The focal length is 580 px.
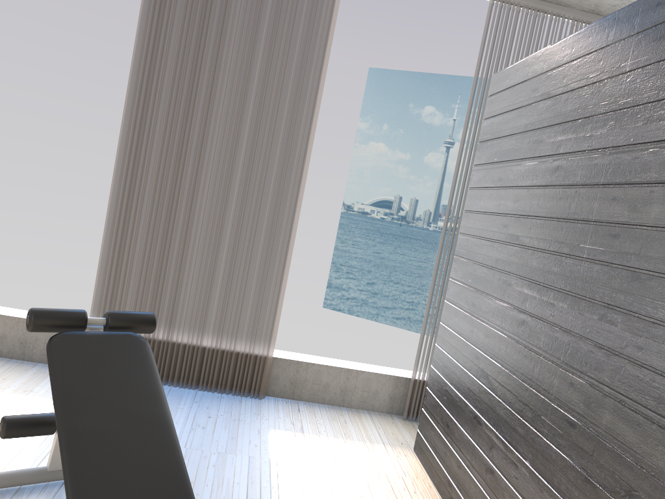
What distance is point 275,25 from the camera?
341 centimetres

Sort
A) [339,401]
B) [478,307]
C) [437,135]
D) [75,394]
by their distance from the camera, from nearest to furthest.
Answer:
[75,394]
[478,307]
[339,401]
[437,135]

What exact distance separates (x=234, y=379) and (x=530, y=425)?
2035 millimetres

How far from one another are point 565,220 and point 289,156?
1.83 metres

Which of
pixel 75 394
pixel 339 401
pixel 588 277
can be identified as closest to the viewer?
pixel 75 394

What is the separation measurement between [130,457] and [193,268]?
6.24ft

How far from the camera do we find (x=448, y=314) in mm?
3129

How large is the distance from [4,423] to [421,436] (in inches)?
81.1

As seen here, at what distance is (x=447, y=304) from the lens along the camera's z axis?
125 inches

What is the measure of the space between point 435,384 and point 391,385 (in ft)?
2.33

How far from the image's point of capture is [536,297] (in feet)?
7.31

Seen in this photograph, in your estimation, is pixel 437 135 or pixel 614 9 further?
pixel 437 135

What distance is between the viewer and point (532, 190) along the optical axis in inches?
95.4

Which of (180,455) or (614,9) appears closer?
(180,455)

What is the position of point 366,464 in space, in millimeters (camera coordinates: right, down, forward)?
(177, 1115, 2982)

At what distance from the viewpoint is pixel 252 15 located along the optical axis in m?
3.41

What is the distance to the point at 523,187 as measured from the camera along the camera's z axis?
8.26ft

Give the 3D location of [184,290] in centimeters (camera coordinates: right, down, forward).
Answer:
(-90, 25, 350)

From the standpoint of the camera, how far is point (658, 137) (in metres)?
1.69

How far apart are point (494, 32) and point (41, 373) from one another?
11.2 ft

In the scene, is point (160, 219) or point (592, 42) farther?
point (160, 219)

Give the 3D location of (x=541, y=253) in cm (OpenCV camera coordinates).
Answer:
(82, 2, 225)

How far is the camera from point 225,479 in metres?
2.55
